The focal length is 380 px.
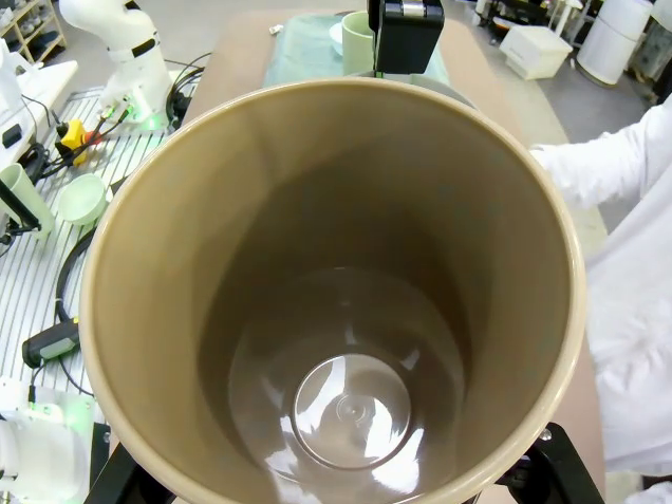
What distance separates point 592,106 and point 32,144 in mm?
3081

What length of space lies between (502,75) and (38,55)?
356.4cm

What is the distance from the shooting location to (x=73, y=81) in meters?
2.100

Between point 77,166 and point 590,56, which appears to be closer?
point 77,166

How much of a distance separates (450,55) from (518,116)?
5.182 ft

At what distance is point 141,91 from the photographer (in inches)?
28.75

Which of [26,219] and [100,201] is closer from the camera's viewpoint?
[26,219]

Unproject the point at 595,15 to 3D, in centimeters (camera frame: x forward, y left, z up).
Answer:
(228.1, -220.2, 204.8)

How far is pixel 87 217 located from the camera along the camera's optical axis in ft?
2.030

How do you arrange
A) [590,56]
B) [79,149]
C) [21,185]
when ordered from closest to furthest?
[21,185], [79,149], [590,56]

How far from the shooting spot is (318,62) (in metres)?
0.658

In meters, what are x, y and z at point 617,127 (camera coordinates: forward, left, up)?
(2.094, -1.984, 0.898)

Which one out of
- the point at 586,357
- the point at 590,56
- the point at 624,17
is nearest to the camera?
the point at 586,357

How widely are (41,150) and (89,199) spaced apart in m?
0.241

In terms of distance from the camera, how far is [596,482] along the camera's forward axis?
32.3 centimetres

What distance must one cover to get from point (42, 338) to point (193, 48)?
7.769 feet

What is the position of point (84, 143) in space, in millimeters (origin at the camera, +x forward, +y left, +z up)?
(710, 567, 248)

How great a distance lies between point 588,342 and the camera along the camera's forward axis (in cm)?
41.9

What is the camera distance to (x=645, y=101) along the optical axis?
7.779 feet

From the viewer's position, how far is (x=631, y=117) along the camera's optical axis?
2.195 m

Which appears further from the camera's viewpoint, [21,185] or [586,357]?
[21,185]

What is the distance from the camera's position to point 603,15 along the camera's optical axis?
193.9 centimetres

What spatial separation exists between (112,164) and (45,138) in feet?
0.879
